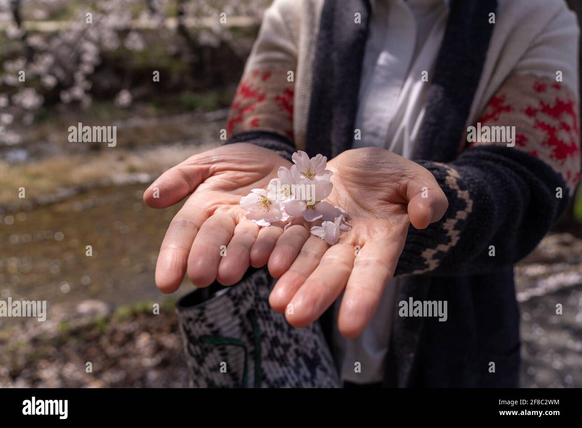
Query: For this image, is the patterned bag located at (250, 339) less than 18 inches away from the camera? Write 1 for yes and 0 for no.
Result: 0
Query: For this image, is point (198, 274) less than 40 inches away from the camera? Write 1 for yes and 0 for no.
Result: 1
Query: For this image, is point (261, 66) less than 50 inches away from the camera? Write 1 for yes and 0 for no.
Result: 1
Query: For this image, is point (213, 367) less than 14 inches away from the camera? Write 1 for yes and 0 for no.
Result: 0
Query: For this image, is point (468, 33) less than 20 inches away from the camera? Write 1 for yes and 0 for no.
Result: 0
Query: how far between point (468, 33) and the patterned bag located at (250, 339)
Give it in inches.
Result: 20.2 inches
